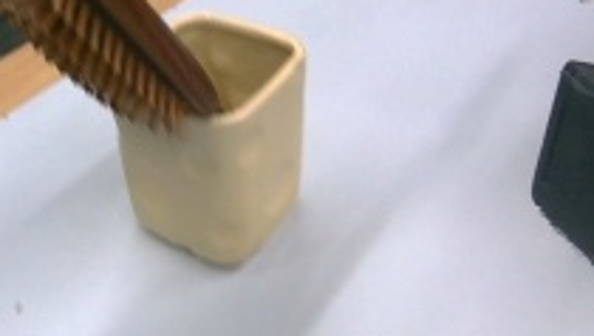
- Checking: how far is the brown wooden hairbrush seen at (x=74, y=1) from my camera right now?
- 20.6 centimeters
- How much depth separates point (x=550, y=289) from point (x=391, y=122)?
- 9.4 centimeters
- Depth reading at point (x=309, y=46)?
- 51.6 centimeters
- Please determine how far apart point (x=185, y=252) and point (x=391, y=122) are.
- 17.7 centimeters
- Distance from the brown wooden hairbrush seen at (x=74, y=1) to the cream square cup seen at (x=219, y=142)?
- 9.6 centimeters
